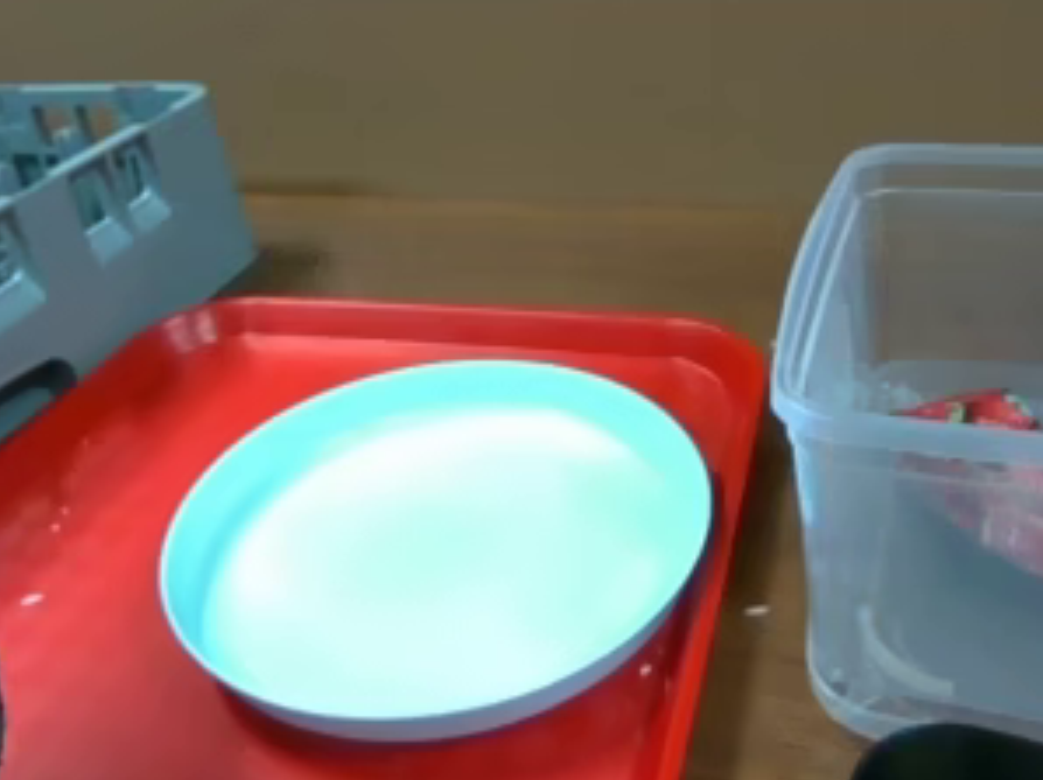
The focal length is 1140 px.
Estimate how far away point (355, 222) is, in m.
0.681
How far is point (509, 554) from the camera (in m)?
0.387
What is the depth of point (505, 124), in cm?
66.0
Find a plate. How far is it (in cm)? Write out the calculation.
Location: (432, 543)
Edges: (166, 614), (708, 489)
Span in the image = √((708 - 166)² + (614 - 489)²) = 556 px
True span ≈ 17.9 cm
Distance from the camera = focal length × true span / span in the image = 1140 × 17.9 / 556 = 36.7 cm
